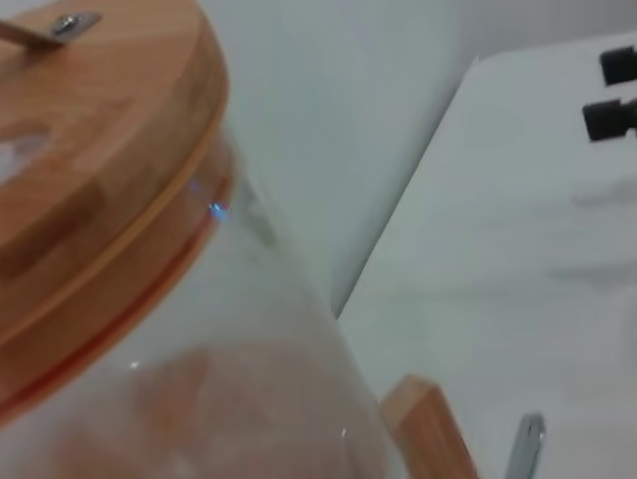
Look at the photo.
distance from camera to the surface at column 250, row 34, in mm? No need to be exact.

417

What's the distance to the surface at column 303, row 217 from the camera position, in mm? No need to be exact.

457

The surface at column 626, row 193 and the surface at column 456, row 233: distance, in mm? No need to be exact.

81

